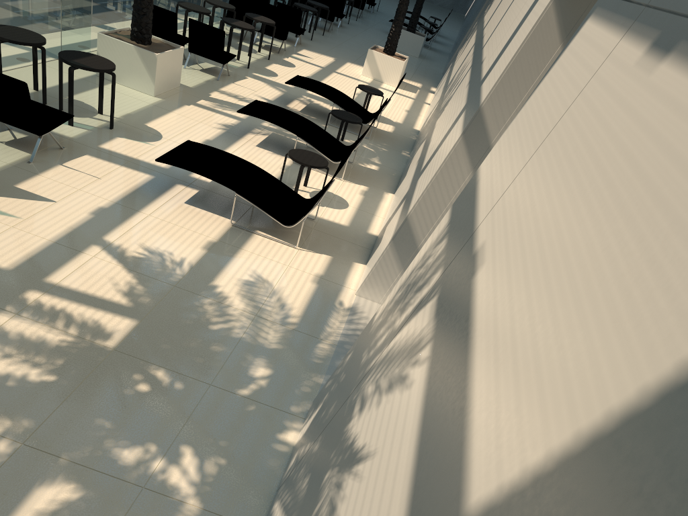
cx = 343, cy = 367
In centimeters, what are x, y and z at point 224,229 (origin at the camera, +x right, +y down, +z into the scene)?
(-138, -158, 673)

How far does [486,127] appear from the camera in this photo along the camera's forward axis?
522 cm

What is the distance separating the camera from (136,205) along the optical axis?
658 cm

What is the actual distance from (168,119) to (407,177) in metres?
3.75

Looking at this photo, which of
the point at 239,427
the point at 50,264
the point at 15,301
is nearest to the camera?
the point at 239,427

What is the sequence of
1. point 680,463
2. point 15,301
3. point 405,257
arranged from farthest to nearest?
point 405,257 > point 15,301 > point 680,463

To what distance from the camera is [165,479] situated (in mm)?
3852

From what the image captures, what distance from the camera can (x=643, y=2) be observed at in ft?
7.22

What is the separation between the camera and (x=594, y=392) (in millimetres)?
1103

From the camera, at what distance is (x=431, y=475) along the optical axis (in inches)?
64.0

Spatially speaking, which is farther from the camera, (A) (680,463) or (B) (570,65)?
(B) (570,65)

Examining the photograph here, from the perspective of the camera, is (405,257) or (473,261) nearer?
(473,261)

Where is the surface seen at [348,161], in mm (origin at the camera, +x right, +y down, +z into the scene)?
(73, -3415, 9738)

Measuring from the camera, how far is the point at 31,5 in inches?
338

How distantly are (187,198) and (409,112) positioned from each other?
8481 millimetres

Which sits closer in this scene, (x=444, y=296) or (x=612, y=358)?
(x=612, y=358)

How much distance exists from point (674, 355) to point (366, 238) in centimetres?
691

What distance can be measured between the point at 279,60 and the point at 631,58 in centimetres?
1382

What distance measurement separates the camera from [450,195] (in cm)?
562

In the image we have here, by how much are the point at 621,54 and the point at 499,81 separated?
3.20 meters

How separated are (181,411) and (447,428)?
120 inches

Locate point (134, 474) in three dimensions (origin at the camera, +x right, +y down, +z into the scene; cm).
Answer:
(-137, 70, 381)

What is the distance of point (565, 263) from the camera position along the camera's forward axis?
156 centimetres
